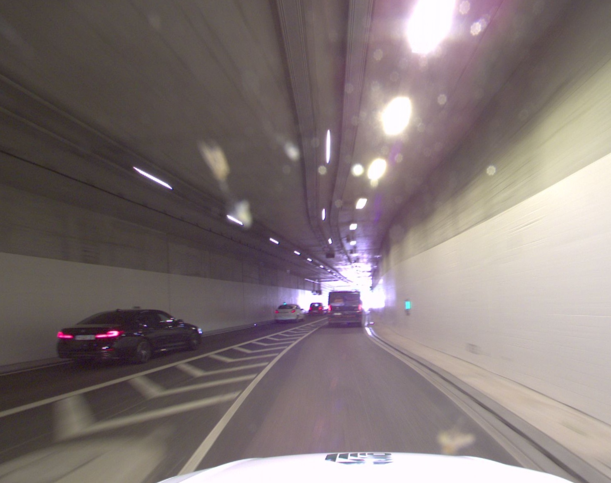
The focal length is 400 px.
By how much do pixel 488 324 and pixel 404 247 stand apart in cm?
787

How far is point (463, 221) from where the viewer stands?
921 centimetres

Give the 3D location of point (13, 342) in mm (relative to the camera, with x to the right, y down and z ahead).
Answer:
(-7923, 2818, 11880)

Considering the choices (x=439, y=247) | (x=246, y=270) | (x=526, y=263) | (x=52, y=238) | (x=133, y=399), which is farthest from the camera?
(x=246, y=270)

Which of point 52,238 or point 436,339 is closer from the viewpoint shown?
point 436,339

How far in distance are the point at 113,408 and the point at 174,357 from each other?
6.37 meters

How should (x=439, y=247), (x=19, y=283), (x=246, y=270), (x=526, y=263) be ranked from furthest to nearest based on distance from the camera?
(x=246, y=270) > (x=19, y=283) > (x=439, y=247) > (x=526, y=263)

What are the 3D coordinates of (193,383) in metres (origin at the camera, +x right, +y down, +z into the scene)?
(-2.16, 2.76, 7.94)

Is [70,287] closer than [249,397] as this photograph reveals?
No

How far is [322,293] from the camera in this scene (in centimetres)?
6807

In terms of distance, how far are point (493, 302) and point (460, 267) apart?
198cm

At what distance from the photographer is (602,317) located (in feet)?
13.8

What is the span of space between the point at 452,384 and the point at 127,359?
26.4 feet

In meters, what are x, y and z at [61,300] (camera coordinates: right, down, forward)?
(-7.59, 1.90, 13.67)

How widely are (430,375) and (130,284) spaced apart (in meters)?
13.5

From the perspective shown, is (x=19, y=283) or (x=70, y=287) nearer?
(x=19, y=283)

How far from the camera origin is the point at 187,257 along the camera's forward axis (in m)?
22.0

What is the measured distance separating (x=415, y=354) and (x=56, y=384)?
8.19 m

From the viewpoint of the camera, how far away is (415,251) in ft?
45.1

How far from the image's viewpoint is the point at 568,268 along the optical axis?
16.2 feet

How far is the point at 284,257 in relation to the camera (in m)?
31.9

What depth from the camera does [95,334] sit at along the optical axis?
9849 millimetres

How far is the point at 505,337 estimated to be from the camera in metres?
6.87
